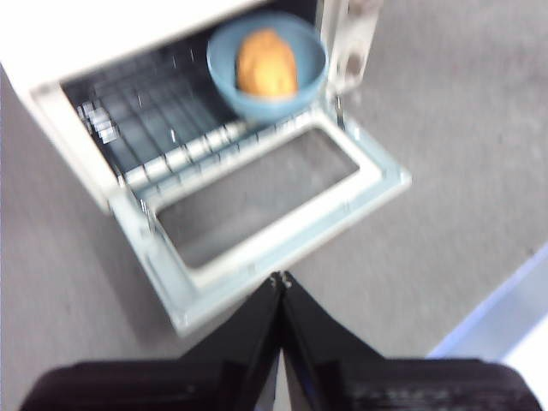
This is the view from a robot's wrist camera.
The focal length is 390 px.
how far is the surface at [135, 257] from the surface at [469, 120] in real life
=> 46.1 centimetres
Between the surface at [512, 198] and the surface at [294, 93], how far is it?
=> 29.2 centimetres
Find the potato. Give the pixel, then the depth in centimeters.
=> [266, 62], 40.0 centimetres
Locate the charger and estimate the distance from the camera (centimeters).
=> not visible
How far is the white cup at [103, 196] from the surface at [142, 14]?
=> not in frame
